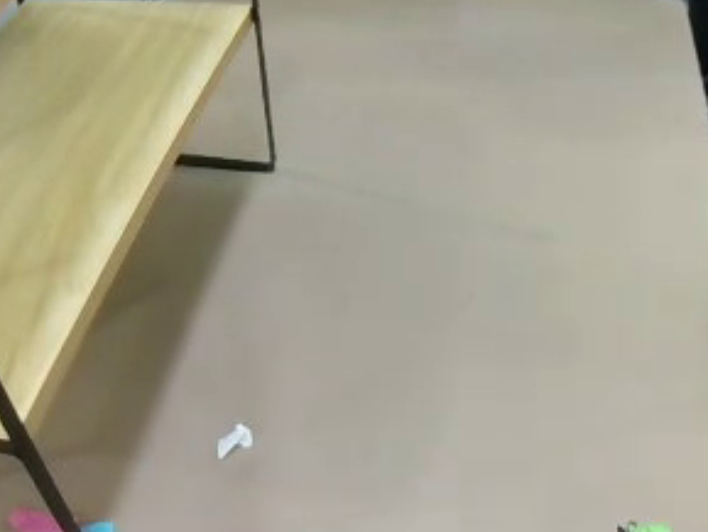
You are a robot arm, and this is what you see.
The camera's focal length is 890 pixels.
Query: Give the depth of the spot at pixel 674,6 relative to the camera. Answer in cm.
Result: 97.9 cm
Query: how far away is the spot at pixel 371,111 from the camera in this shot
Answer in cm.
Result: 82.7 cm
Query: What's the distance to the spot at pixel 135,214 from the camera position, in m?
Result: 0.494 m
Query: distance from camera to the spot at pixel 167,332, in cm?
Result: 64.0 cm
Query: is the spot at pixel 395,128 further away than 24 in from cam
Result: Yes
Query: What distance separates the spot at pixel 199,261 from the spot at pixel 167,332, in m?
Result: 0.075 m
